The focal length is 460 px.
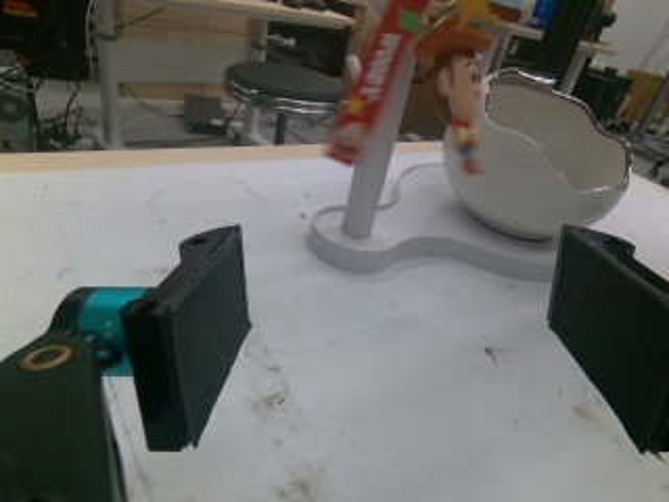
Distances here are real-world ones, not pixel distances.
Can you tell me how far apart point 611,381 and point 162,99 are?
2.379m

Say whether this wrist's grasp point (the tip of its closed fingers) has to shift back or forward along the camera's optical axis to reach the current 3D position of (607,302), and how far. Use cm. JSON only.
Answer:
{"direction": "back", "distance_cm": 2.9}

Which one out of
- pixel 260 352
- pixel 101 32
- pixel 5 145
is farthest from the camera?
pixel 101 32

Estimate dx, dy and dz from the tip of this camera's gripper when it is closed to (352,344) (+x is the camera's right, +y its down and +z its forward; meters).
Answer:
(-0.007, 0.039, 0.113)

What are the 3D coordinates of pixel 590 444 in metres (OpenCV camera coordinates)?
(0.117, 0.088, 0.199)

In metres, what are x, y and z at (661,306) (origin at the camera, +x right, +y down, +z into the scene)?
(0.053, 0.009, 0.070)

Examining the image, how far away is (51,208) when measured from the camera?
276 mm

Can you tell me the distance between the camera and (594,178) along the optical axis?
0.336 meters

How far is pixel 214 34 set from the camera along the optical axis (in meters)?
2.084

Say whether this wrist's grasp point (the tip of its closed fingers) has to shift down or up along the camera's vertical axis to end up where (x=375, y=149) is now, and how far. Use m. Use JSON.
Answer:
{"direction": "up", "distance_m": 0.066}

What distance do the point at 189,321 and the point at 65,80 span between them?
2.682m

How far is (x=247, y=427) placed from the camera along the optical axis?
176 mm

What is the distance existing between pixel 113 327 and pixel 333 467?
12.1cm

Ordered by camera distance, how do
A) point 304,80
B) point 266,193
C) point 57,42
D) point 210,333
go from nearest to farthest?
1. point 210,333
2. point 266,193
3. point 304,80
4. point 57,42

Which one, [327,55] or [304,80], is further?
[327,55]

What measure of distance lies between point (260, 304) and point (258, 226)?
0.260 ft

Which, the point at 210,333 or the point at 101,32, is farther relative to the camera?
the point at 101,32

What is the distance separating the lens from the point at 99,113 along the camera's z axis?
1878 mm

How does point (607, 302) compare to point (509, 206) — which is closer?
point (607, 302)

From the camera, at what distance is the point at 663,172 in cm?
337.5

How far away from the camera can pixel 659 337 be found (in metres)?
0.070

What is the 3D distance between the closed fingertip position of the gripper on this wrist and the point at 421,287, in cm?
17.3

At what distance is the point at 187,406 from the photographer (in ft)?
0.239

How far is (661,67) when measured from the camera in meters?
3.487

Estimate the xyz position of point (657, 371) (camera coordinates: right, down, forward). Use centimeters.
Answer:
(5.3, 2.0, 7.1)

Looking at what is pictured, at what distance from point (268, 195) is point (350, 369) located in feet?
0.571

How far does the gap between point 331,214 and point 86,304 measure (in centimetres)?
23.9
